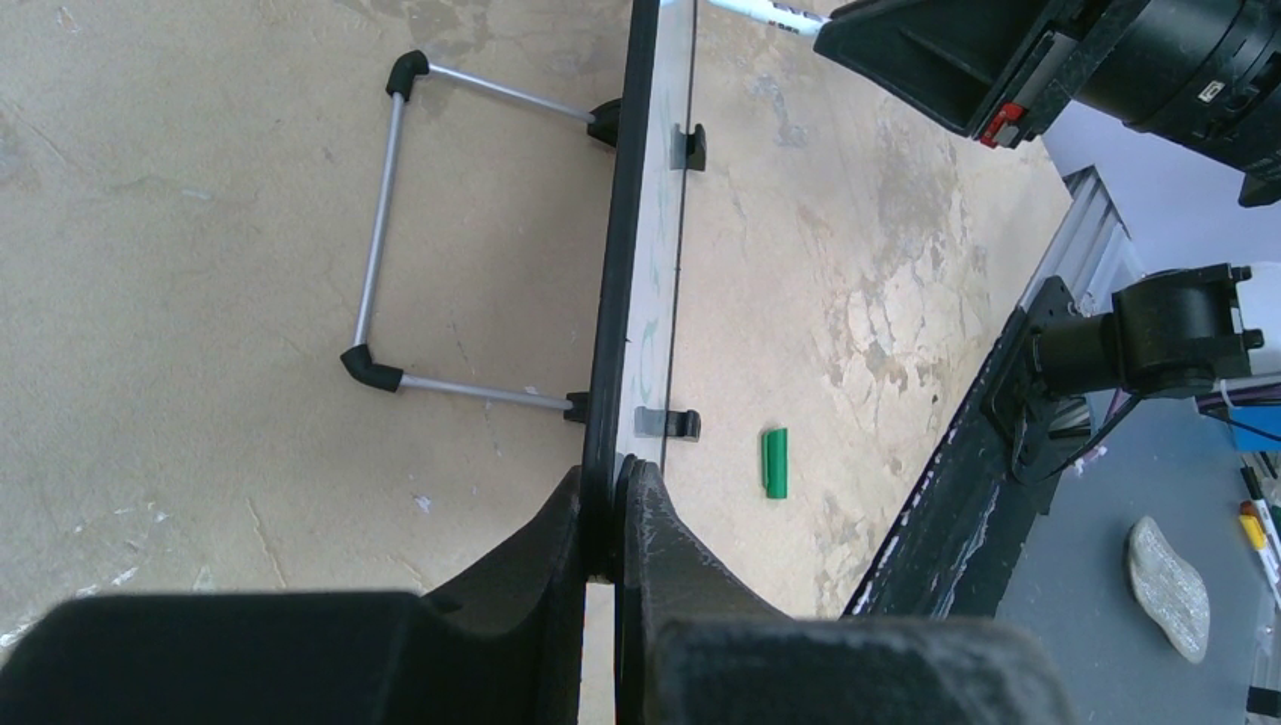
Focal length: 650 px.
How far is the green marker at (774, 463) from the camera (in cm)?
38.2
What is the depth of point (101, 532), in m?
0.217
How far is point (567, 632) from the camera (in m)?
0.102
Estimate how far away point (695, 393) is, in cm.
36.5
